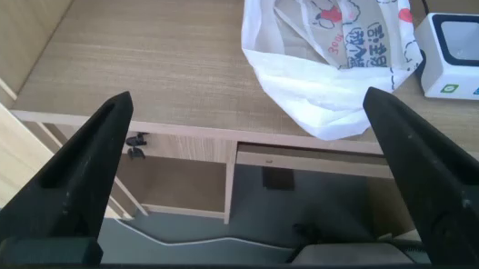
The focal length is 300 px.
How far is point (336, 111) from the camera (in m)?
0.37
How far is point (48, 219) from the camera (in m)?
0.07
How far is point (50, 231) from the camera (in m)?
0.07
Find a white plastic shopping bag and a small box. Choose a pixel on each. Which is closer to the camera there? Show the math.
White plastic shopping bag: at (329, 44), depth ≈ 49.2 cm
Small box: at (464, 72), depth ≈ 39.7 cm
Depths: 39.7 < 49.2
Closer: small box
